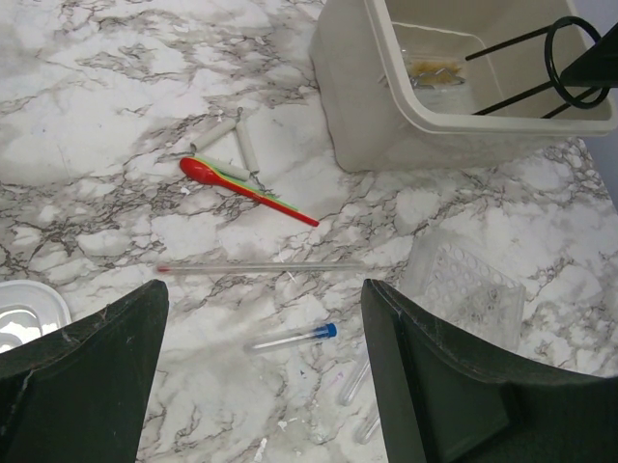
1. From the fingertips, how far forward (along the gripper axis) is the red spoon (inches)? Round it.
Approximately 8 in.
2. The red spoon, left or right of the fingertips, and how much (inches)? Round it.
Roughly 3 in to the left.
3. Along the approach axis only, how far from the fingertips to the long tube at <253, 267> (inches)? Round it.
Approximately 6 in.
